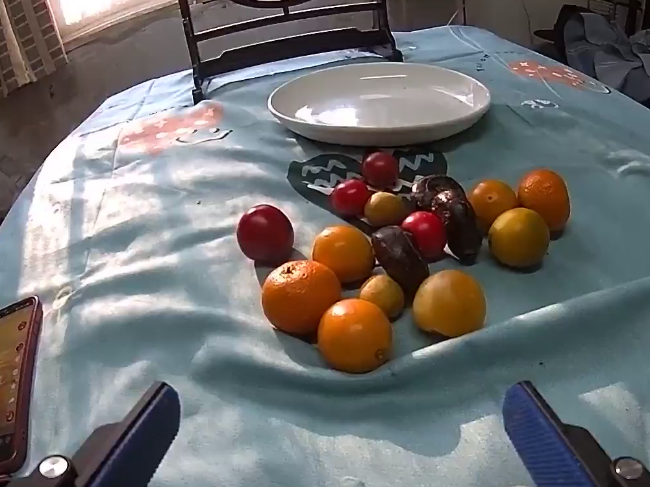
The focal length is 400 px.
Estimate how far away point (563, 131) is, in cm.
37.3
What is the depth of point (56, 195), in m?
0.391
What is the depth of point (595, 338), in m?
0.180
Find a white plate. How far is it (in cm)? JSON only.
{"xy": [352, 102], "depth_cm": 47.7}
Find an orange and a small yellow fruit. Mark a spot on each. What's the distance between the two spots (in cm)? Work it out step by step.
Orange: at (298, 290), depth ≈ 21.0 cm
Small yellow fruit: at (380, 290), depth ≈ 21.9 cm
Offset in the image plane ≈ 4.4 cm
Depth offset = 21.9 − 21.0 = 0.9 cm
Total distance = √(offset in the image plane² + depth offset²) = √(4.4² + 0.9²) = 4.5 cm
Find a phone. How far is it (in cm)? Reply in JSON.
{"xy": [6, 366], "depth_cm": 21.4}
